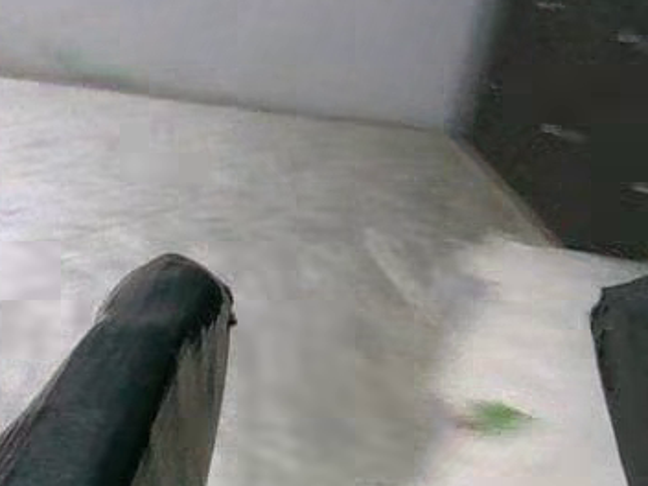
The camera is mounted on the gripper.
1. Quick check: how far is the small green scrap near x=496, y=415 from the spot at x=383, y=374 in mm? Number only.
238
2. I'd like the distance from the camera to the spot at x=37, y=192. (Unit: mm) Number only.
1014
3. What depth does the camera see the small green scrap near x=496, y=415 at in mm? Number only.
572
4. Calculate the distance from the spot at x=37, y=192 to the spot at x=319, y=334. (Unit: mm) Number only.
446
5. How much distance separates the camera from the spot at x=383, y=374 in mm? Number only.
800
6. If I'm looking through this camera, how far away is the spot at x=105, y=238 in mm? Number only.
938
